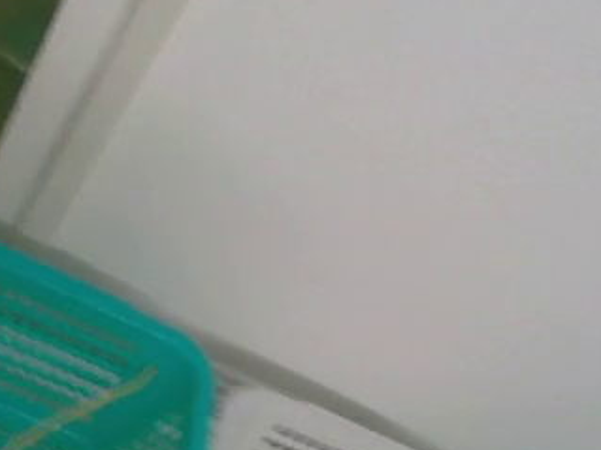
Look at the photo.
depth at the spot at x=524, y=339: 0.590 m.
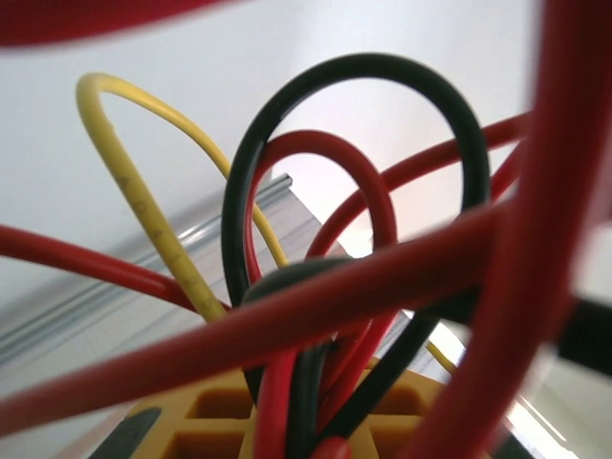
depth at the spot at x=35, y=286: 0.760 m.
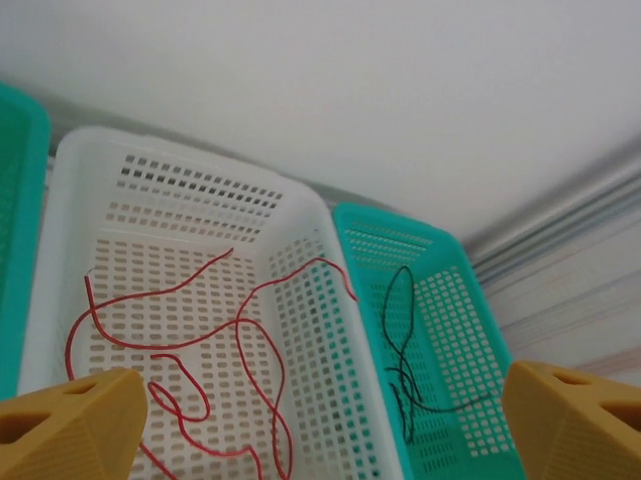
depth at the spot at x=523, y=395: 0.086 m.
